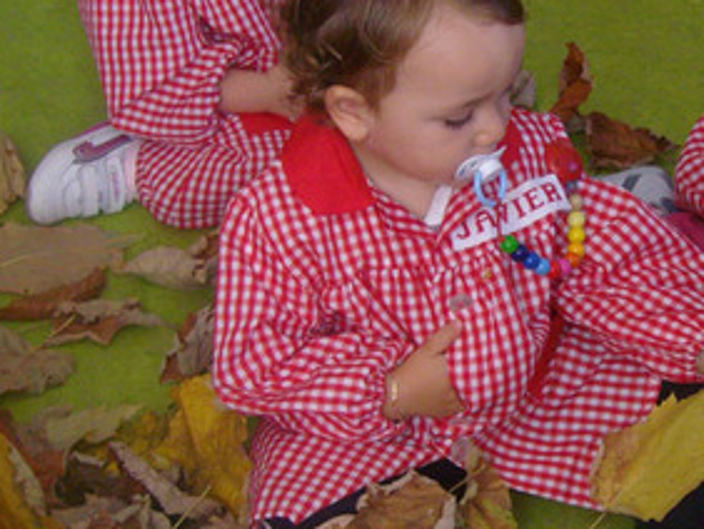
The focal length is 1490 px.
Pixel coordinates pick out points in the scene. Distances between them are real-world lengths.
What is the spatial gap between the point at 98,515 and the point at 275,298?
450 millimetres

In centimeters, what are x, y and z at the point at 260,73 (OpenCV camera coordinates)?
(-16, -35, 278)

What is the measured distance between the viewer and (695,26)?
10.2 feet

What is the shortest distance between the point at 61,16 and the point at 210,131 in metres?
0.78

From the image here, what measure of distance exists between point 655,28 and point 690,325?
1180 mm

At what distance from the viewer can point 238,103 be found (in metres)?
2.76

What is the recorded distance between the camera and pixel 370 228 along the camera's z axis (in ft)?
6.82

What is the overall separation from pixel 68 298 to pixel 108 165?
0.30 m

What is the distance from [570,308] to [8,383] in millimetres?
967

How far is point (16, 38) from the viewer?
3372 millimetres

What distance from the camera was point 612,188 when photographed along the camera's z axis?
7.11 feet

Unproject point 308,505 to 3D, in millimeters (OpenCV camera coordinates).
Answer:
(-61, 338, 2101)

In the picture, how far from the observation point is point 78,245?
2.81 metres

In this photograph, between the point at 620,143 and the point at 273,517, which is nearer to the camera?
the point at 273,517

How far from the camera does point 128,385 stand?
8.38 ft

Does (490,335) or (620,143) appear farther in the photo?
(620,143)

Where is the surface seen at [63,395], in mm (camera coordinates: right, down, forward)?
(-479, 220, 2548)

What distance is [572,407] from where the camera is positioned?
2211 mm

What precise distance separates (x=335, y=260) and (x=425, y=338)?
0.56 ft

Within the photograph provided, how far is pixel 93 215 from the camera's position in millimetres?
2897

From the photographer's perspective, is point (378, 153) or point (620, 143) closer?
point (378, 153)
